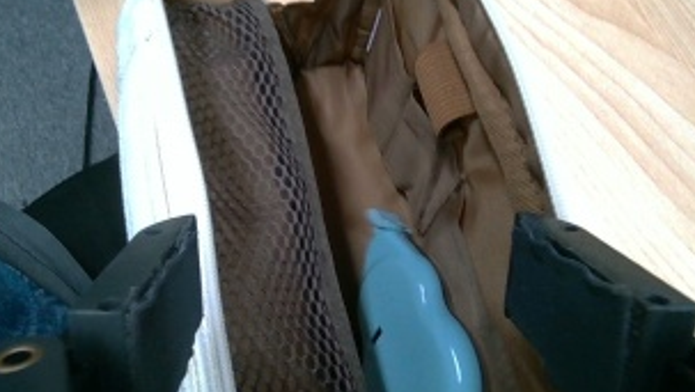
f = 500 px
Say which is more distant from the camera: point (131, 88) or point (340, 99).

point (340, 99)

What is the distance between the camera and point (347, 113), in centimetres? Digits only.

23.2

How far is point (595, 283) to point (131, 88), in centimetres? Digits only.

12.5

